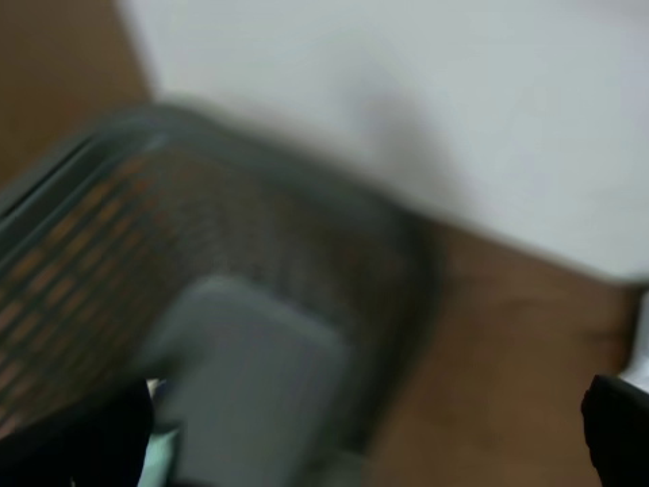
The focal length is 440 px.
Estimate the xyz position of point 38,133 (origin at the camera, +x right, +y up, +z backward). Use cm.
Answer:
(-35.8, 13.9, -58.3)

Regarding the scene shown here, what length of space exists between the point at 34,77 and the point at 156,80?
0.160 meters

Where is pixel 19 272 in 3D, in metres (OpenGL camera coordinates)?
(-0.231, -0.022, -0.353)

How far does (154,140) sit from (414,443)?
0.427m

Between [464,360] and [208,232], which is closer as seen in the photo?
[208,232]

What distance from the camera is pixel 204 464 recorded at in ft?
1.546

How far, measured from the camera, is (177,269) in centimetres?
53.2

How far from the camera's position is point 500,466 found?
1.622ft

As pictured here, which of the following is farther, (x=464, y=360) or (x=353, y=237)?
(x=464, y=360)

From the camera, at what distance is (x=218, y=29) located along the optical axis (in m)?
0.547

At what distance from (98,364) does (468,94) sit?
481 millimetres

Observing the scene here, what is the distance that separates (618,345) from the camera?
0.567 metres

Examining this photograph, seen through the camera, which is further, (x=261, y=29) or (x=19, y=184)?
(x=261, y=29)

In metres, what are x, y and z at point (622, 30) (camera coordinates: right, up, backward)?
(0.255, 0.182, -0.351)

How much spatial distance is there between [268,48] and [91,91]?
26.5 cm

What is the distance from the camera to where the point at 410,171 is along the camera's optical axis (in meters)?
0.592

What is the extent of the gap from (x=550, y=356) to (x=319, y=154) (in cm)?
42.6

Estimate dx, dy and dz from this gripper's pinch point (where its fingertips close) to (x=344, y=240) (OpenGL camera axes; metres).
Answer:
(0.011, 0.037, -0.300)

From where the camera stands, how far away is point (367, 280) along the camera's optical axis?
1.425 ft

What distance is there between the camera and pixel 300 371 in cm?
52.5

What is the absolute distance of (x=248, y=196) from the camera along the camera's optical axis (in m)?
0.420

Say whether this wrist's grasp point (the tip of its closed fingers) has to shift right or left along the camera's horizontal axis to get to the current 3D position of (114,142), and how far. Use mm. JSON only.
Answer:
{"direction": "left", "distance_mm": 184}

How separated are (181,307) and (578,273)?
0.556 metres

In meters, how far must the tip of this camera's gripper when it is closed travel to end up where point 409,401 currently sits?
0.475

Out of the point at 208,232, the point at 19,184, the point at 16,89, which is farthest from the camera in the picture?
the point at 16,89

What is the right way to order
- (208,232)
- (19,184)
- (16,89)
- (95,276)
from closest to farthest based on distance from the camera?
(19,184) < (95,276) < (208,232) < (16,89)

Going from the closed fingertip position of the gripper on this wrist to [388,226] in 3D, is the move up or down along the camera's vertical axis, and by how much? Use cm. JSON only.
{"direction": "up", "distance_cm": 4.8}
